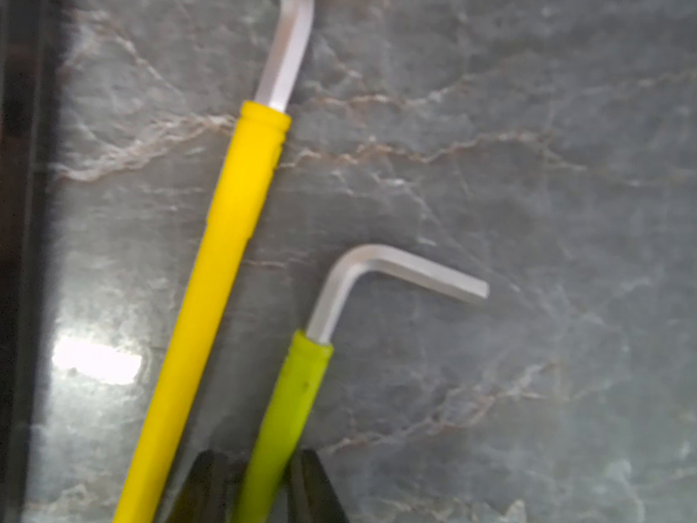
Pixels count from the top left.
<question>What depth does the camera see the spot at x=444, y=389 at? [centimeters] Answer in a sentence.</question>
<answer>The distance from the camera to the spot at x=444, y=389 is 10.4 centimeters.</answer>
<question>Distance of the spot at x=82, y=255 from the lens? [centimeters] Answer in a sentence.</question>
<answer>From where the picture was taken, the spot at x=82, y=255 is about 7.8 centimeters away.</answer>
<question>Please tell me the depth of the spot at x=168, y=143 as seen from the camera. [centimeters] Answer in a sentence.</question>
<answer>The distance from the camera to the spot at x=168, y=143 is 7.8 centimeters.</answer>
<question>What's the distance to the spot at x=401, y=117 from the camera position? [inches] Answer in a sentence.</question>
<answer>Relative to the camera, the spot at x=401, y=117 sits at a depth of 3.5 inches.</answer>
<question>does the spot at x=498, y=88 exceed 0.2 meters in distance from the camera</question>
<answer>No</answer>
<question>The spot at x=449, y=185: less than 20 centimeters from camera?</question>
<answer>Yes</answer>
